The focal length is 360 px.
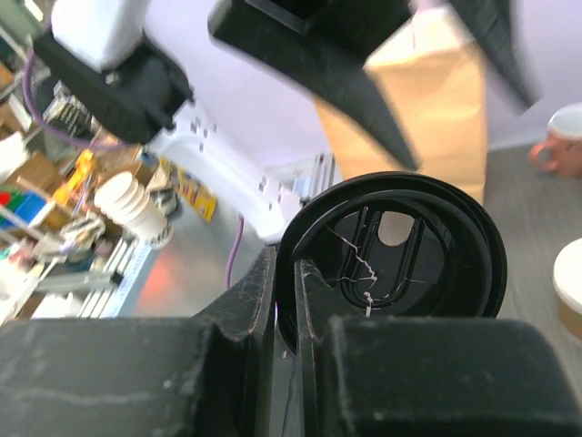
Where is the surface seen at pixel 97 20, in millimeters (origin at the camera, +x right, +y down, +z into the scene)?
(-163, -165, 295)

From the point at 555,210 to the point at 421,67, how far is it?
0.292 m

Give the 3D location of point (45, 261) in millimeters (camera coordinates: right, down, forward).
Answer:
(-1589, 281, 2273)

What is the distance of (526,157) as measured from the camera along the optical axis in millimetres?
580

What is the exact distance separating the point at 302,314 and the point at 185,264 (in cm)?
68.7

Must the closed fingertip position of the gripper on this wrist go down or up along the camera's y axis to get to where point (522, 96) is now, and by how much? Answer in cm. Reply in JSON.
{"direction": "up", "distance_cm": 6.9}

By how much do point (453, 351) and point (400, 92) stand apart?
0.456 metres

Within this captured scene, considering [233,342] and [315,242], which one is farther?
[315,242]

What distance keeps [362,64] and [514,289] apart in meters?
0.389

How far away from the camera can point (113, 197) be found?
2.304ft

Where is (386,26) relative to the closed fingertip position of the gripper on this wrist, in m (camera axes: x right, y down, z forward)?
(0.055, -0.125, 0.048)

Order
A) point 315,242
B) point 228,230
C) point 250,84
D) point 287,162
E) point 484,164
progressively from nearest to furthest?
point 315,242, point 484,164, point 250,84, point 228,230, point 287,162

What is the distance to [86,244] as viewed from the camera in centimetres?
216.5

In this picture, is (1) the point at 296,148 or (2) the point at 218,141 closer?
(2) the point at 218,141

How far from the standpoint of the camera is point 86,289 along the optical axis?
0.793 m

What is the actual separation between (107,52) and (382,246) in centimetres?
31.1

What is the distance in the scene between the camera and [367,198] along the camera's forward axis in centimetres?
13.4

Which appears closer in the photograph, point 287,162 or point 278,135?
point 278,135

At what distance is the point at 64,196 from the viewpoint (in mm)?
2589

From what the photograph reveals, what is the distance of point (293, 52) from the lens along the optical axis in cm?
17.0

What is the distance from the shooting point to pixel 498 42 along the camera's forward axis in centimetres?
14.4

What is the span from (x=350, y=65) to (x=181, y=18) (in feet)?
1.794

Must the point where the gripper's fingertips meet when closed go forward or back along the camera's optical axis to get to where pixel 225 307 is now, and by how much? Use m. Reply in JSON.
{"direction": "back", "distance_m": 0.064}

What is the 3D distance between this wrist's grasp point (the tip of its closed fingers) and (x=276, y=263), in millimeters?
10

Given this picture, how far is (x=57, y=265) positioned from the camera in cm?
222.0

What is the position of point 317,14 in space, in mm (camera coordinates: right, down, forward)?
(13, -102, 178)

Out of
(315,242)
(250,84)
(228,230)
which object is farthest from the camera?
(228,230)
